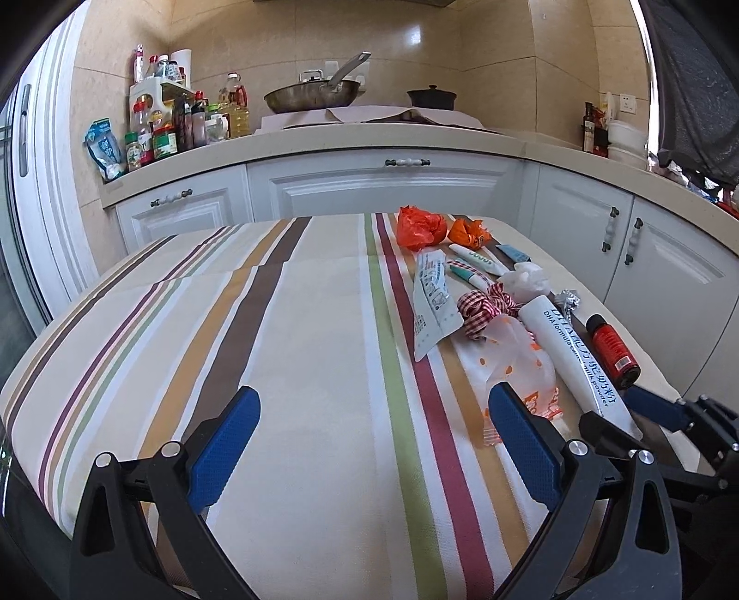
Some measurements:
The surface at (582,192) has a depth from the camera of 0.55 meters.
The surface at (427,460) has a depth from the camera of 0.13 meters.
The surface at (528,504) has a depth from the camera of 0.10 meters.
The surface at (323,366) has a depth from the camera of 0.18 meters.
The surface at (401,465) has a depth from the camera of 0.12 meters.
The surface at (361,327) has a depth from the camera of 0.22 meters.
